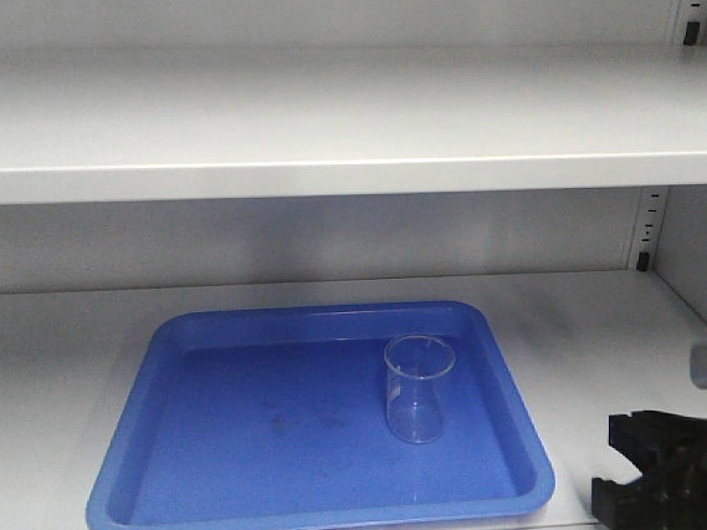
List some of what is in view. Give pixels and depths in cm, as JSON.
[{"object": "black lower shelf clip", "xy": [644, 256], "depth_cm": 78.2}, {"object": "black shelf support clip", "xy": [693, 29], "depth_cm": 66.0}]
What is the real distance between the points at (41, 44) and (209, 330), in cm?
33.5
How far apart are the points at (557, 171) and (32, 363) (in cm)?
54.3
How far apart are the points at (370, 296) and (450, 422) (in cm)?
22.6
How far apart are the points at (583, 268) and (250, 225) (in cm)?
42.4
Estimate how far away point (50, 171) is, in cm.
30.9
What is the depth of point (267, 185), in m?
0.321
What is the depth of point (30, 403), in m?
0.558
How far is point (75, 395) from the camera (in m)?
0.568
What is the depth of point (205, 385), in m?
0.578
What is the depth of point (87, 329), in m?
0.664
